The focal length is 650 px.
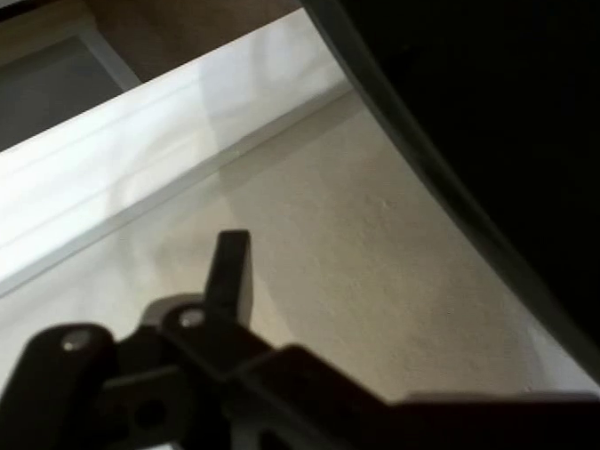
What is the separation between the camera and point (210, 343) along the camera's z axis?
109 millimetres

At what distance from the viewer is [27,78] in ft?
8.109

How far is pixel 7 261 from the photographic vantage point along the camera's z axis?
26.5 centimetres

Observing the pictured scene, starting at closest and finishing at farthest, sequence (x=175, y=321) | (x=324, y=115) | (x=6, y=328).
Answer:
(x=175, y=321), (x=6, y=328), (x=324, y=115)

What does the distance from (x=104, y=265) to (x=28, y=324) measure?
37 mm

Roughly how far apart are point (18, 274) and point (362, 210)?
157mm

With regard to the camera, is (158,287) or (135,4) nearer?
(158,287)

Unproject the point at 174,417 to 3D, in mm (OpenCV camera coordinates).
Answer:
(-22, 34, 117)

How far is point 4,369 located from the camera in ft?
0.828

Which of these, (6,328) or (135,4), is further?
(135,4)

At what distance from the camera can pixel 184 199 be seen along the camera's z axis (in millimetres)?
303

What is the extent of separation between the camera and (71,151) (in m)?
0.294

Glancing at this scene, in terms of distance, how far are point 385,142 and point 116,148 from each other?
13.8 cm

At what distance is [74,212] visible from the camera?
28.0 centimetres

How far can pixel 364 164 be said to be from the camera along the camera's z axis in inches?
13.17

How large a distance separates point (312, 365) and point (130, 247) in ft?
0.676

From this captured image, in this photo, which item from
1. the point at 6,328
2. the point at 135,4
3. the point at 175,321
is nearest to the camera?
the point at 175,321

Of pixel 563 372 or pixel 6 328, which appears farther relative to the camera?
pixel 563 372

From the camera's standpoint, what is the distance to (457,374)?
0.290m

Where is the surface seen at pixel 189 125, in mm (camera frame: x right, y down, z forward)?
(-53, -48, 313)

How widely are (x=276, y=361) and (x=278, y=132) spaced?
245 millimetres

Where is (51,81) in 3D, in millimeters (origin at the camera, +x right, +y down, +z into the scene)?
(-953, -551, 2490)

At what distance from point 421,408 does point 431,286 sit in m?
0.220
